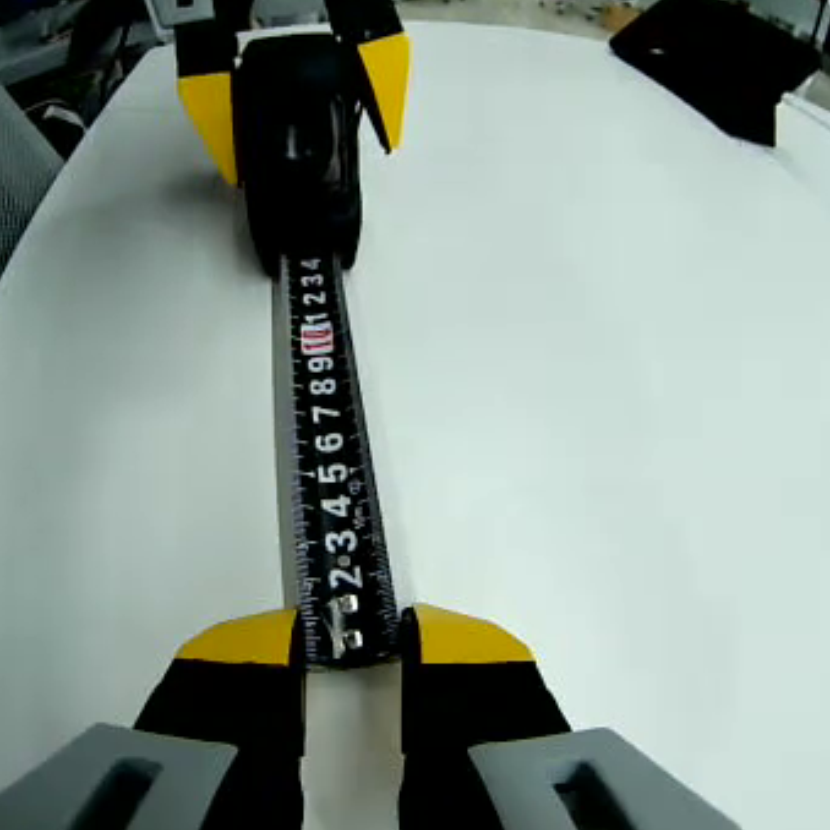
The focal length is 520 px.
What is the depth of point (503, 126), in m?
0.30
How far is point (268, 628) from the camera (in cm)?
9.1
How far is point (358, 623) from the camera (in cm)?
11.1
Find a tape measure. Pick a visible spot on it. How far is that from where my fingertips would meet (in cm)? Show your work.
Where the fingertips would meet: pixel (369, 591), depth ~ 12.5 cm
Tape measure: pixel (346, 603), depth ~ 11.4 cm
Ahead = object depth - fingertip depth = 11.4 - 12.5 = -1.1 cm
Right of the fingertips ~ -0.6 cm
Down from the fingertips ~ -0.2 cm
Straight-line distance = sqrt(ahead**2 + right**2 + down**2) = sqrt((-1.1)**2 + (-0.6)**2 + (-0.2)**2) = 1.3 cm
